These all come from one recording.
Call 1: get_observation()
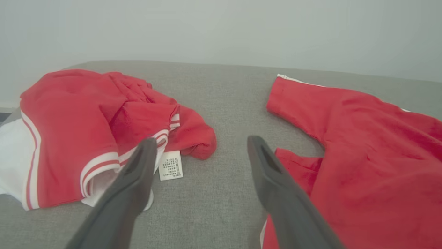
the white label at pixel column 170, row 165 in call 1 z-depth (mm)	256
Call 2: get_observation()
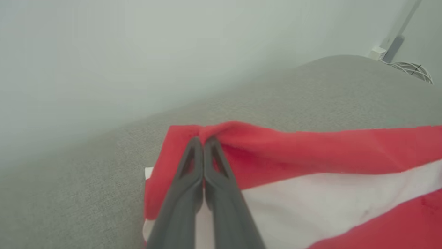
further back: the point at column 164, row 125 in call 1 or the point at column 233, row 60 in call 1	point at column 233, row 60 in call 1
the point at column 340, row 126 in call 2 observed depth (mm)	346
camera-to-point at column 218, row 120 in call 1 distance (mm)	339
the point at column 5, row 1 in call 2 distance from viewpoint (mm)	225
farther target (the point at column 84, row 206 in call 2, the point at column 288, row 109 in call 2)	point at column 288, row 109 in call 2
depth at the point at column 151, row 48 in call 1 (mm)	672
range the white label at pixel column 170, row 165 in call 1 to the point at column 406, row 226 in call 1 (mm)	254
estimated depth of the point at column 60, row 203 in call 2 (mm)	200
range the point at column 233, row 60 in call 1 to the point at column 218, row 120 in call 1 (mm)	421
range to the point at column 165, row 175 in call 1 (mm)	254
